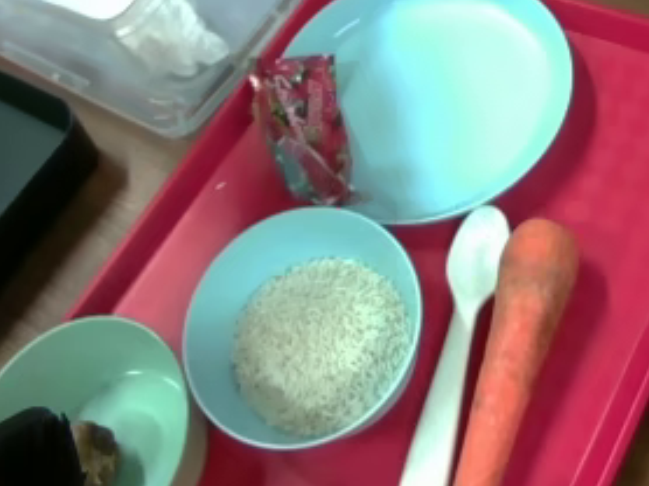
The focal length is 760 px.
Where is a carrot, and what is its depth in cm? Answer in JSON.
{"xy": [540, 255], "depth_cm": 35.9}
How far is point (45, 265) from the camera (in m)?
0.468
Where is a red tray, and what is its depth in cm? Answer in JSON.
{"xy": [638, 174], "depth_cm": 41.1}
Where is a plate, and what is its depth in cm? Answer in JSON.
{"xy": [447, 43], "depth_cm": 48.1}
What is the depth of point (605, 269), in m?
0.388
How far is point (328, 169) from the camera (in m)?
0.412
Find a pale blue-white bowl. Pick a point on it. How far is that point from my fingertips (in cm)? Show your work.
Where the fingertips would meet: pixel (424, 449), depth ≈ 9.5 cm
Pale blue-white bowl: pixel (302, 234), depth ≈ 39.9 cm
Forward = object depth − fingertip depth = 39.9 − 9.5 = 30.4 cm
Right of the fingertips ≈ -6.5 cm
Down from the fingertips ≈ -0.2 cm
Straight-line distance = √(forward² + right² + down²) = √(30.4² + (-6.5)² + (-0.2)²) = 31.1 cm
